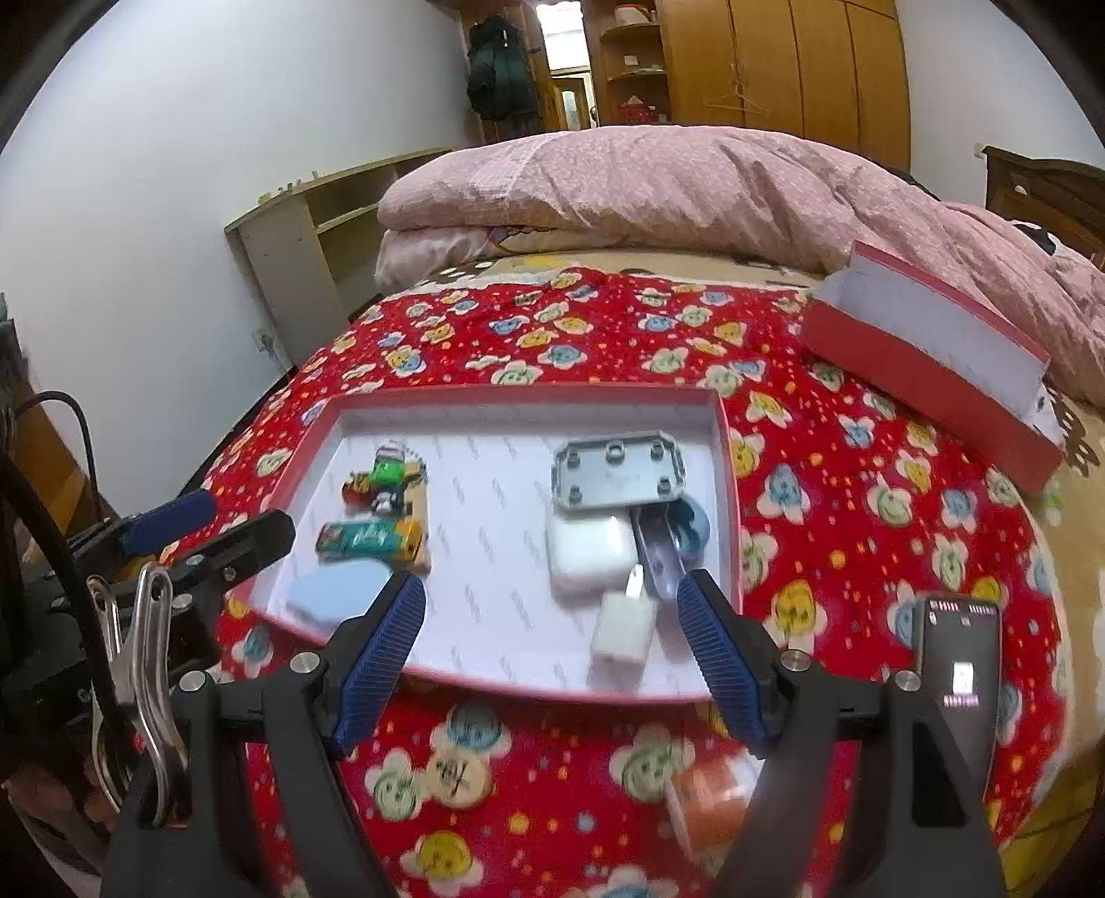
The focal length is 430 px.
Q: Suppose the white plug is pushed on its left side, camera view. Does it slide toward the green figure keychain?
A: No
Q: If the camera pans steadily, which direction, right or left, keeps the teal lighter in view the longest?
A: Left
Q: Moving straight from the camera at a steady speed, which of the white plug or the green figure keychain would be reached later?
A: The green figure keychain
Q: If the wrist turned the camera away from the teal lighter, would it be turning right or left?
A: Right
